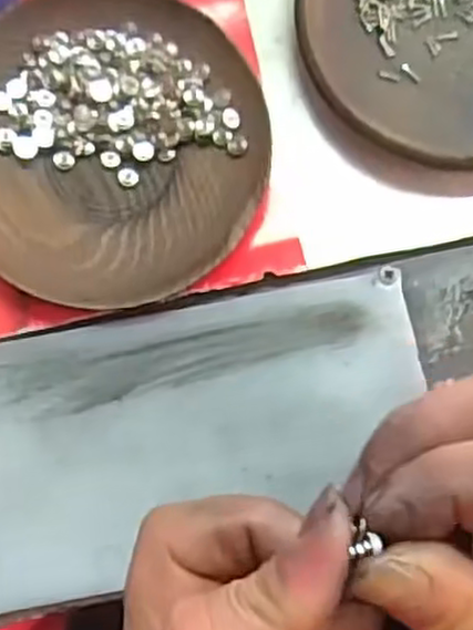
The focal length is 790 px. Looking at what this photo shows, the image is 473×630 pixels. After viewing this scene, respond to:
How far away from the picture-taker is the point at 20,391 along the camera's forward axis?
27.8 centimetres

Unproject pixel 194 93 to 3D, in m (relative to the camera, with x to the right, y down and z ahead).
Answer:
(-0.015, -0.079, 0.294)

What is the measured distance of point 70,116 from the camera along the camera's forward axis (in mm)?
293

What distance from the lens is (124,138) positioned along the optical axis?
0.962 feet

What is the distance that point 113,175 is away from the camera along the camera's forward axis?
0.974 ft

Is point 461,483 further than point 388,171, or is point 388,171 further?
point 388,171

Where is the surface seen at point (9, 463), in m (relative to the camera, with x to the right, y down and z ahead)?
(-0.079, 0.052, 0.271)

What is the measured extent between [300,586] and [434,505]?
1.19 inches

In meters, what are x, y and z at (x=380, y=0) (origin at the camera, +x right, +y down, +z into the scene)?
(0.053, -0.115, 0.307)

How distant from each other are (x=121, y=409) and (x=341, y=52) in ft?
0.494

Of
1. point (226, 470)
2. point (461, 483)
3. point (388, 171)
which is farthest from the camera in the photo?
point (388, 171)

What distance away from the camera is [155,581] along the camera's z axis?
17.4 cm

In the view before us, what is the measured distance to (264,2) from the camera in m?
0.312

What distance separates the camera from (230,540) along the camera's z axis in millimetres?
174

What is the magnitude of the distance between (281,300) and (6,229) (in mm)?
102

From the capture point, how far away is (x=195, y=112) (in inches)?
11.56

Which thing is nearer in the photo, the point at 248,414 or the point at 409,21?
the point at 248,414

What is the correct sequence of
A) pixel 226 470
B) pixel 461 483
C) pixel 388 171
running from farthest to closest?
1. pixel 388 171
2. pixel 226 470
3. pixel 461 483

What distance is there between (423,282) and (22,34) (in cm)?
17.0

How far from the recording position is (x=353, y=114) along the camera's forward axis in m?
0.288

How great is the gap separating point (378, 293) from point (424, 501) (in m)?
0.142

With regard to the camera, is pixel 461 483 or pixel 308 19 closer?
pixel 461 483
